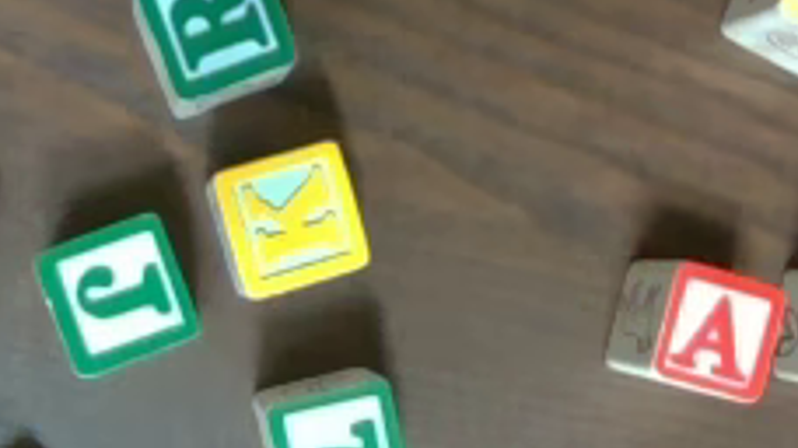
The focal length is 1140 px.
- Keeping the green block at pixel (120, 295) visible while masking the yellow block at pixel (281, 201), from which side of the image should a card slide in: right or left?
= right
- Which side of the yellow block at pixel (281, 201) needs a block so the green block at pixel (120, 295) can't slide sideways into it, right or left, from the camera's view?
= left
